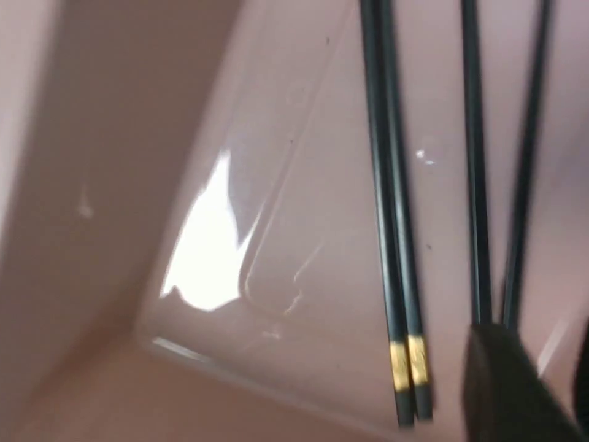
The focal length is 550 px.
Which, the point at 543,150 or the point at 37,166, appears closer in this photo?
the point at 37,166

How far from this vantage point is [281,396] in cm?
24.5

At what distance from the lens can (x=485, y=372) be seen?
0.10 meters

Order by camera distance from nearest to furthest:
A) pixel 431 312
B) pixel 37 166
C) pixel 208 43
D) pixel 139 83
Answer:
pixel 37 166 → pixel 139 83 → pixel 208 43 → pixel 431 312

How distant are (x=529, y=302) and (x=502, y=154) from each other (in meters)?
0.07

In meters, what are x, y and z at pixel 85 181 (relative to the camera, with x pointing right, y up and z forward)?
(-0.060, 0.011, 0.165)

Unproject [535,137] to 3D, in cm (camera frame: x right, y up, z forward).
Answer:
(9.7, 3.4, 22.0)

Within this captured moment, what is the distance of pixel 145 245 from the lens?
0.22 m

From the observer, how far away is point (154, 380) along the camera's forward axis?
22.5 cm

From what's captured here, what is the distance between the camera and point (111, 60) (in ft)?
0.51

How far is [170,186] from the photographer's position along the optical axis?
0.22 metres

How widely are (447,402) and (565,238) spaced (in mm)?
88

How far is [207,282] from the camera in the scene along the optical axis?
9.44 inches

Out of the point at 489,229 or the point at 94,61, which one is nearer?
the point at 94,61

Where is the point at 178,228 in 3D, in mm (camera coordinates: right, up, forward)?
(-49, -3, 236)

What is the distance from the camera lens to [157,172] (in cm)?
20.4

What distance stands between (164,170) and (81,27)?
0.248 feet

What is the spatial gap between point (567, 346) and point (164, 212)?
17.9cm

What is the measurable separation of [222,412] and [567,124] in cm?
18.0

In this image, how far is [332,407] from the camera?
9.62 inches

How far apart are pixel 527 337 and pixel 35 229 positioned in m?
0.20

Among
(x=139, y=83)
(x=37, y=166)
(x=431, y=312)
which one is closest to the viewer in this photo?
(x=37, y=166)
